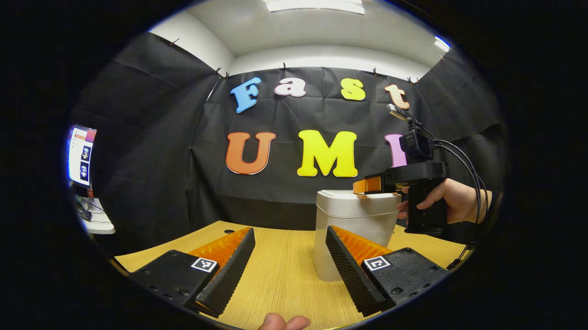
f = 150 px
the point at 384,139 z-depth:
75 centimeters
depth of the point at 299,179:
76 centimeters
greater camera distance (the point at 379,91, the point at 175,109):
the point at 379,91
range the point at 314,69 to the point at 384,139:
78 centimeters
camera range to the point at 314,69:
88 centimeters
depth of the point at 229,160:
79 centimeters
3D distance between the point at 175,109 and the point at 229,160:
51 centimeters
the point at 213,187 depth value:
76 centimeters
